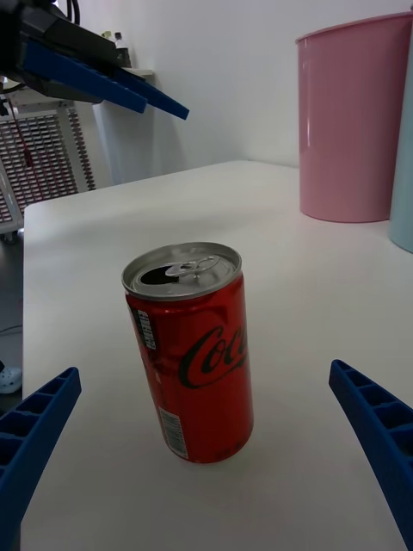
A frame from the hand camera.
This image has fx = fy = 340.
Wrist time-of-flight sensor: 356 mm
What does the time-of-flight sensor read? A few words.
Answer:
It reads 356 mm
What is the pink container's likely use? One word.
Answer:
Storage
Which of the can near (194, 349) or the surface at (237, 15) is the shorter distance from the camera? Use a full sentence.
Answer:
Between the can near (194, 349) and the surface at (237, 15), the lens is nearest to the can near (194, 349).
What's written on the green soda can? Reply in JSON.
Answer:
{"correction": "The soda can is red, not green", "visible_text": "Coca"}
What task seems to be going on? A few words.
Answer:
Picking up the drink can
